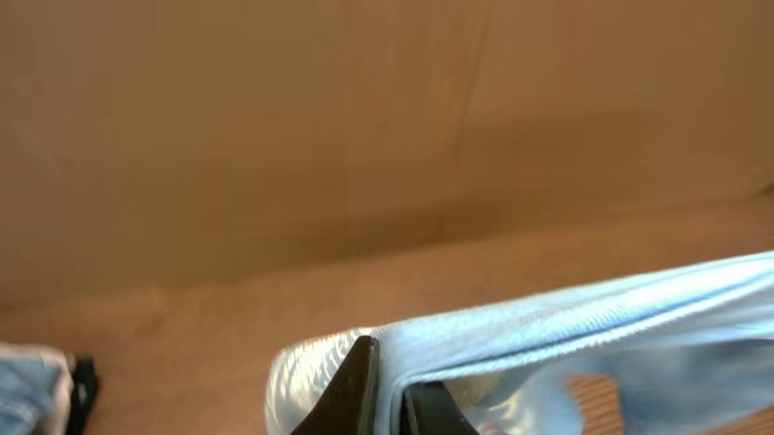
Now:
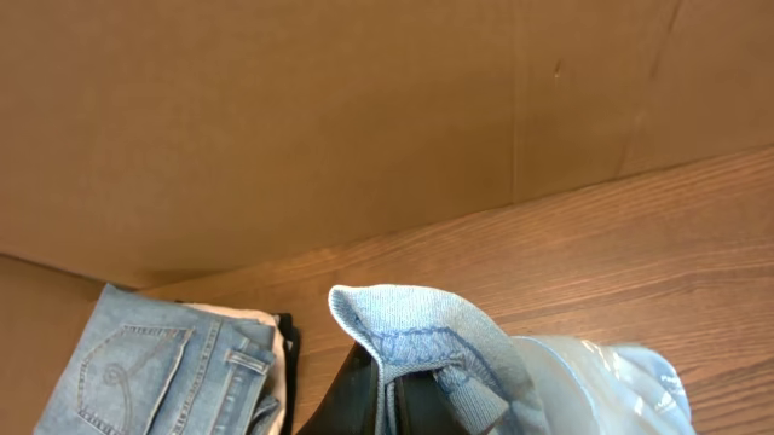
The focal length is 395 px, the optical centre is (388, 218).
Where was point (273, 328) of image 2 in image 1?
[63, 370]
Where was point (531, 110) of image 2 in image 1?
[365, 170]
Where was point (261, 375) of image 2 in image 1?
[24, 421]
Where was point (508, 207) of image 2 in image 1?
[348, 261]
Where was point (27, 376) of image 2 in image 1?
out of view
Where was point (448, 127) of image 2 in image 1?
[291, 173]
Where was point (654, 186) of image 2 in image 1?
[468, 254]
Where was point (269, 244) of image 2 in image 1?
[83, 277]
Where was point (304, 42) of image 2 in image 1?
[152, 64]
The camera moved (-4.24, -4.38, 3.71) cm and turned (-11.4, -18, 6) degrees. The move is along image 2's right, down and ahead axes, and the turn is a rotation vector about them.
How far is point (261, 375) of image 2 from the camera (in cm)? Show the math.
In image 1: (24, 421)
Lens distortion: small
Without the rotation = (24, 421) rotated by (11.4, 18, -6) degrees = (236, 325)
Disparity in y = 325 - 375 = -50 px
Pixels from centre = 325 - 218 = 107 px
Depth = (focal length × move down - pixels from centre × move ahead) / disparity = (395 × (-4.38) - 107 × 3.71) / (-50) = (-1730.1 - 396.97) / (-50) = -2127.07 / (-50) = 42.5 cm
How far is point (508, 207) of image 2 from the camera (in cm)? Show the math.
In image 1: (348, 261)
Lens distortion: small
Without the rotation = (348, 261) rotated by (11.4, 18, -6) degrees = (474, 179)
Disparity in x = 474 - 508 = -34 px
Pixels from centre = 474 - 388 = 86 px
Depth = (focal length × move right - pixels from centre × move ahead) / disparity = (395 × (-4.24) - 86 × 3.71) / (-34) = (-1674.8 - 319.06) / (-34) = -1993.86 / (-34) = 58.6 cm
